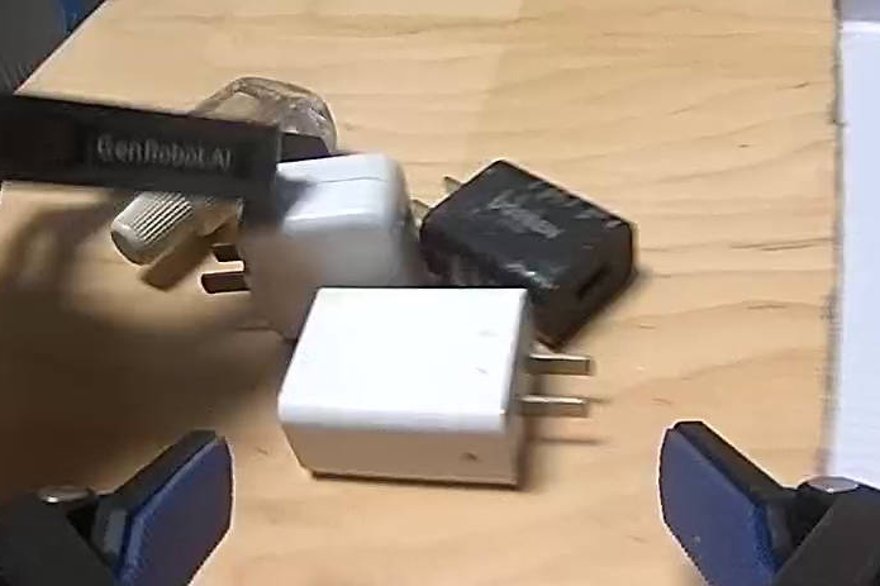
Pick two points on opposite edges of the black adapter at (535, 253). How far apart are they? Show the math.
Real size ≈ 5.0 cm
Endpoints: (441, 198), (616, 300)
Apparent size = √((616 - 441)² + (300 - 198)²) = 203 px
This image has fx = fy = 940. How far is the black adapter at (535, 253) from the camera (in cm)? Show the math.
Depth = focal length × real size / apparent size = 940 × 5.0 / 203 = 23.2 cm
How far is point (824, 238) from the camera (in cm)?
23.0
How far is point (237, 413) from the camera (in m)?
0.227
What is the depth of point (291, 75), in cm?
34.6
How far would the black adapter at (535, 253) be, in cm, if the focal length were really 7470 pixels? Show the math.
Depth = focal length × real size / apparent size = 7470 × 5.0 / 203 = 184.0 cm
